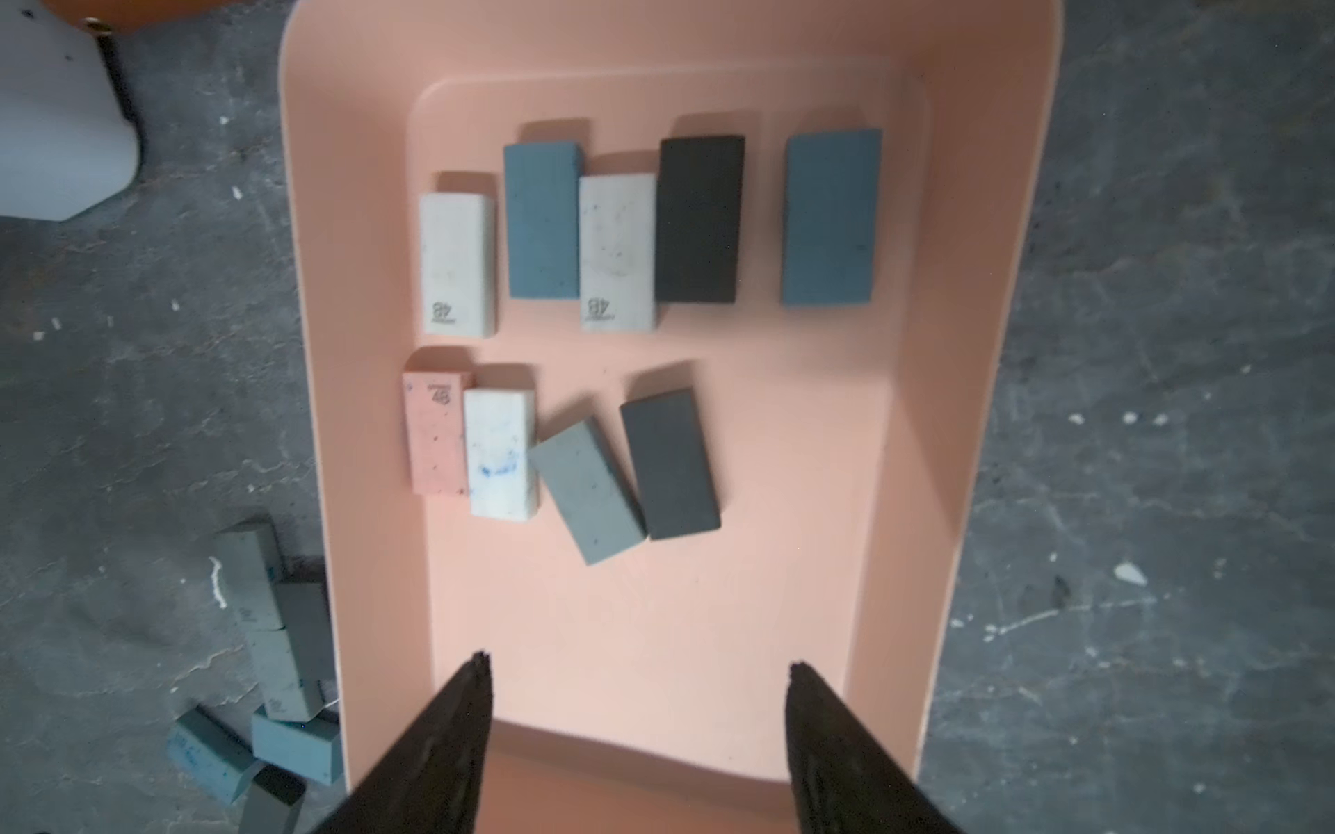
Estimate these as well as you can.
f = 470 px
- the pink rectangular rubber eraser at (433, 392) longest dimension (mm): 44
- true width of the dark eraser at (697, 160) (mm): 25
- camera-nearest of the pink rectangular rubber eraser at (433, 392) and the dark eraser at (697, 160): dark eraser
